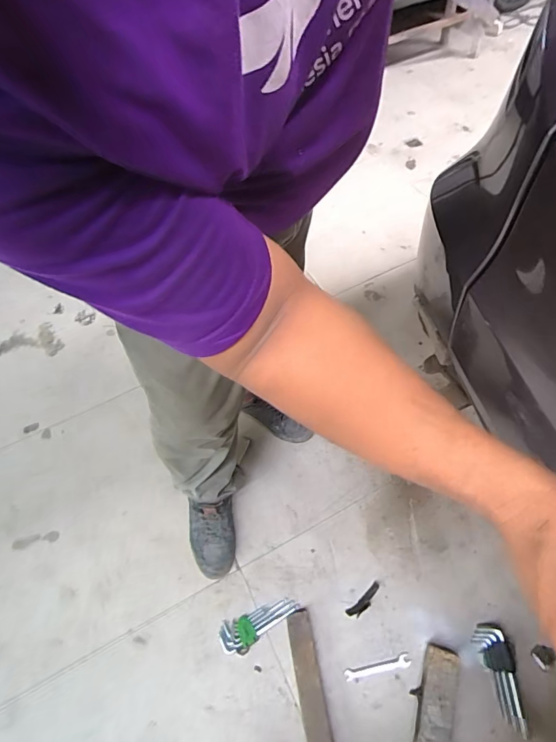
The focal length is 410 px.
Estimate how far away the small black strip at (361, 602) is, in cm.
87.8
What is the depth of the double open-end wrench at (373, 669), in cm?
81.5
